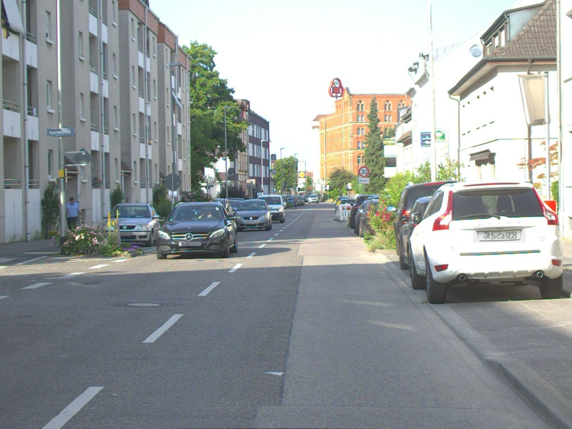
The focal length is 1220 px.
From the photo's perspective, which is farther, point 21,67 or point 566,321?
point 21,67

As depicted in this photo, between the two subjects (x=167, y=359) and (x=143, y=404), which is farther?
(x=167, y=359)

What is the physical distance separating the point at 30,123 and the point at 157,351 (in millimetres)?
33310

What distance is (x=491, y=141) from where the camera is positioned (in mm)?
56235

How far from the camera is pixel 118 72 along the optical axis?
2478 inches

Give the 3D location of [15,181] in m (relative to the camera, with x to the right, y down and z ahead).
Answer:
(-9.26, -1.12, 41.84)

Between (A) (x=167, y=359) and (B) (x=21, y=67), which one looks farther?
(B) (x=21, y=67)

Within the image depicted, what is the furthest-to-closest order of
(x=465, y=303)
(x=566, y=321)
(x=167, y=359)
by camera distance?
1. (x=465, y=303)
2. (x=566, y=321)
3. (x=167, y=359)

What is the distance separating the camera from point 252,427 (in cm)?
799

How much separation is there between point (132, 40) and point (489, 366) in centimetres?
6089

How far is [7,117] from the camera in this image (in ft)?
134

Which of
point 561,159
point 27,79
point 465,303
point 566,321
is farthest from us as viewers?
point 27,79

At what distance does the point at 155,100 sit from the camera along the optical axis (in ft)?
248

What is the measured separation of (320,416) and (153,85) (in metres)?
68.6

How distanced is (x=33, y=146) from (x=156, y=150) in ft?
102

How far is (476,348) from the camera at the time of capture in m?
12.6

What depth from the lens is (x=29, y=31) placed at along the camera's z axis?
44.3 metres

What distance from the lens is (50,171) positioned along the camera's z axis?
4731 centimetres

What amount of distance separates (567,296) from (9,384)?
9193mm

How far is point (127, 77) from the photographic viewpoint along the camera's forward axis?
65.5m

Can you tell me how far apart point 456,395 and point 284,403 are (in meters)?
1.40

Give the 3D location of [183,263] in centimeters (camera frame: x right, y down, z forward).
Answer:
(-230, 109, 2757)

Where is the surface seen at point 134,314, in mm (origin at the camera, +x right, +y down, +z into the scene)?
(-1938, 1263, 15632)
